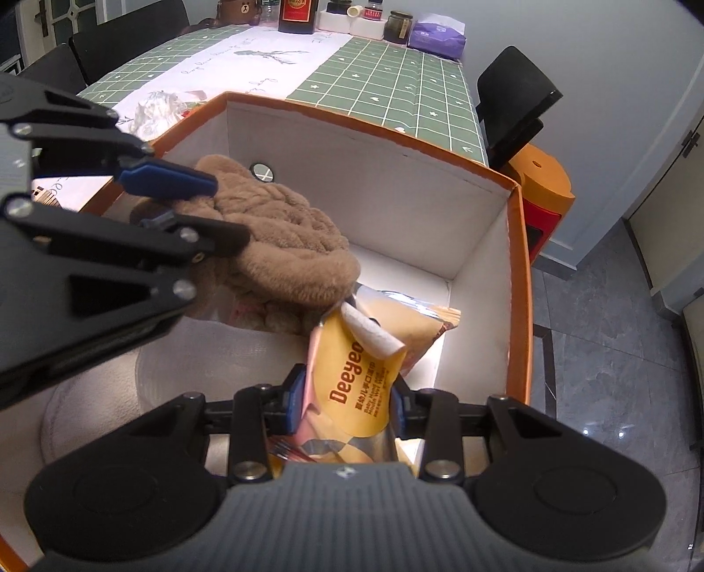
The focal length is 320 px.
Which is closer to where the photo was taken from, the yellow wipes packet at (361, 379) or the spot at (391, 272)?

yellow wipes packet at (361, 379)

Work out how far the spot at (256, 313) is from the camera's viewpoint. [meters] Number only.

0.168

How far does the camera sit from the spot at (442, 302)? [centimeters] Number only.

26.3

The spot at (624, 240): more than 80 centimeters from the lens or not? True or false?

True

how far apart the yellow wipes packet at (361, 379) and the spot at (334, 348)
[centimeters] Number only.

1.7

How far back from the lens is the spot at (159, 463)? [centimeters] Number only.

5.1

